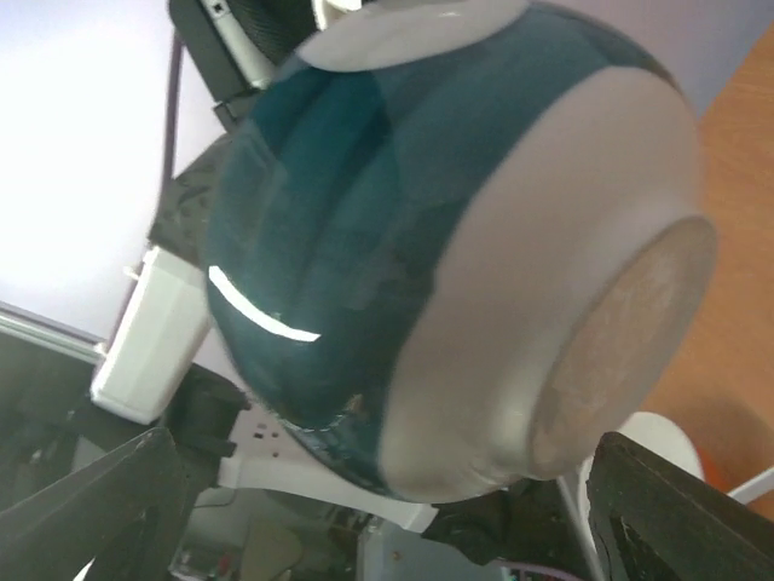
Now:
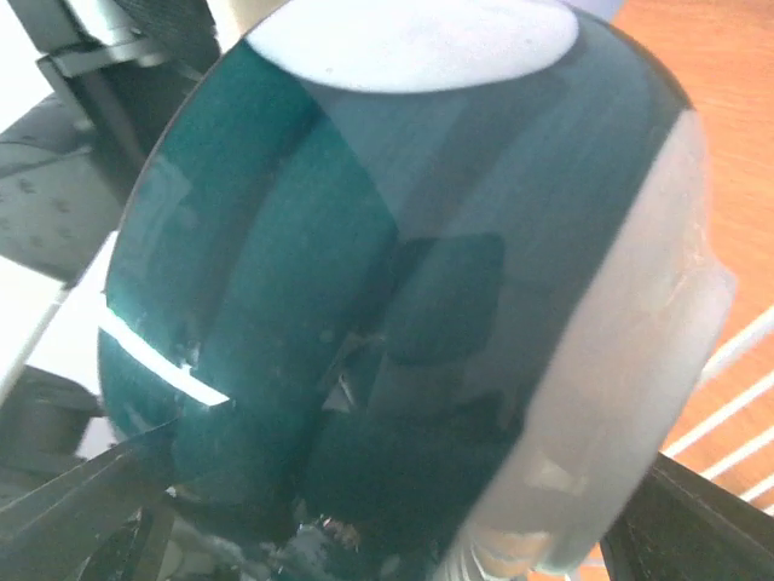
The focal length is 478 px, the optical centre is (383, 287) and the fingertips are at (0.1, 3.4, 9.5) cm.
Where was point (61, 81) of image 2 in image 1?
[230, 120]
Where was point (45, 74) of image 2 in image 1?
[219, 116]
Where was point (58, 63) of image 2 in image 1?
[229, 107]
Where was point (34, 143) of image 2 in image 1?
[211, 169]
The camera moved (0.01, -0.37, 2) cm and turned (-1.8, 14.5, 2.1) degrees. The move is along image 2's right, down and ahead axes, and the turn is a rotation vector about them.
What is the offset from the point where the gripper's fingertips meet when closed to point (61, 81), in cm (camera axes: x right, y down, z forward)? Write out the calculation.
Same point in image 1: (230, 120)
Lens distortion: too large to triangulate
Depth by eye ≈ 18.2 cm
Right of the camera ≈ -12.5 cm
Down from the camera ≈ -7.9 cm
Offset = (right, down, depth) − fingertips = (-12.5, -7.9, 18.2) − (0.1, 3.4, 9.5) = (-12.6, -11.3, 8.7) cm
If I closed now, would that point be between the fingertips? no
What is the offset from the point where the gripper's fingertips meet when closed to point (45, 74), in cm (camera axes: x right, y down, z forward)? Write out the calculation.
Same point in image 1: (219, 116)
Lens distortion: too large to triangulate
Depth by eye ≈ 17.9 cm
Right of the camera ≈ -12.9 cm
Down from the camera ≈ -8.1 cm
Offset = (right, down, depth) − fingertips = (-12.9, -8.1, 17.9) − (0.1, 3.4, 9.5) = (-13.0, -11.5, 8.4) cm
If I closed now, would that point be between the fingertips? no
